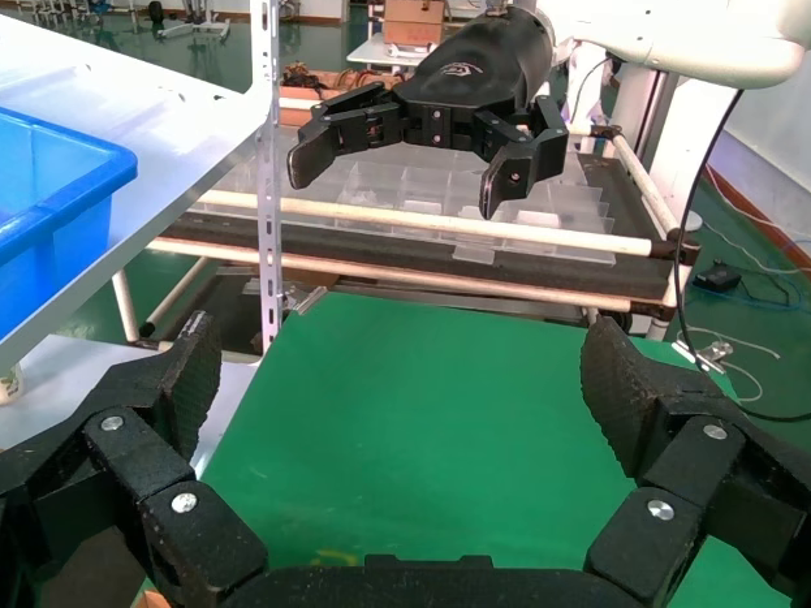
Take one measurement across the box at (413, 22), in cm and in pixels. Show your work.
Physical size: about 34.1 cm
Edges: (384, 22), (443, 22)
Size in pixels = 443 - 384 = 59 px
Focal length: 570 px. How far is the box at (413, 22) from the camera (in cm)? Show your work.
Distance from the camera = focal length * physical size / size in pixels = 570 * 34.1 / 59 = 329.4 cm
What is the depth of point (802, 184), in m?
2.719
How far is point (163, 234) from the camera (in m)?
1.054
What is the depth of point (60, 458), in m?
0.103
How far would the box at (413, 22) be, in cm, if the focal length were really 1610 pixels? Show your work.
Distance from the camera = focal length * physical size / size in pixels = 1610 * 34.1 / 59 = 930.5 cm
